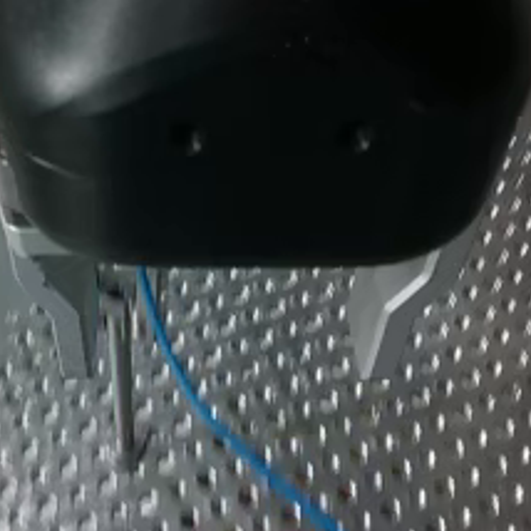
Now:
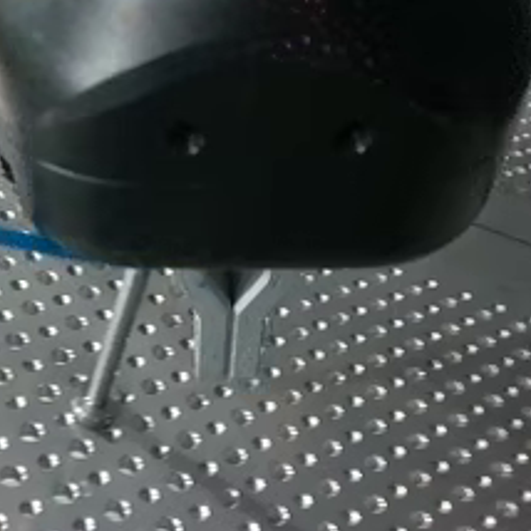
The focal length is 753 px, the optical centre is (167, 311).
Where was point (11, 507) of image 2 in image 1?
out of view
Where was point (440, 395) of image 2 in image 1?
out of view
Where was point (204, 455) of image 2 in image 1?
out of view
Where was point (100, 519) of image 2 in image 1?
out of view
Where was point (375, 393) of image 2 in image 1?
out of view
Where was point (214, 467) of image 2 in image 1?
out of view
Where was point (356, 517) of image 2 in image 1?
out of view
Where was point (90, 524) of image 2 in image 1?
out of view
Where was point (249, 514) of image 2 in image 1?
out of view
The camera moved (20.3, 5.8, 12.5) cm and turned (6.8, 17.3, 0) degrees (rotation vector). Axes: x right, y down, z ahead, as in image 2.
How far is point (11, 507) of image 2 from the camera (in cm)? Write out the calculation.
In image 1: out of view, so can't triangulate
Depth ≈ 26.6 cm
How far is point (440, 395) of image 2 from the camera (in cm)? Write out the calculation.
In image 1: out of view, so can't triangulate
Depth ≈ 35.8 cm
